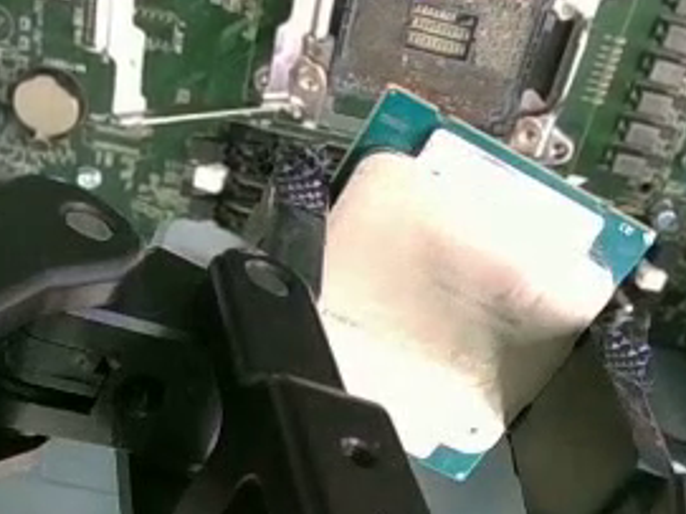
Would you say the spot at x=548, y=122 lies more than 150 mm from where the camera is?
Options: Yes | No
Yes

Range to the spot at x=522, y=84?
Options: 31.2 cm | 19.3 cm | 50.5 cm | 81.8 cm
31.2 cm

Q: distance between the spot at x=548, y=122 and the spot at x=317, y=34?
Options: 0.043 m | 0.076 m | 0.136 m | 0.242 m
0.076 m

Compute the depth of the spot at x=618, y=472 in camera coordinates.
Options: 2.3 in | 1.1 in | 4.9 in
4.9 in

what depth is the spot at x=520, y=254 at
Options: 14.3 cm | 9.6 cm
14.3 cm

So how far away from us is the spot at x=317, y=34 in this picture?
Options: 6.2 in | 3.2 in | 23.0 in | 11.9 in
11.9 in

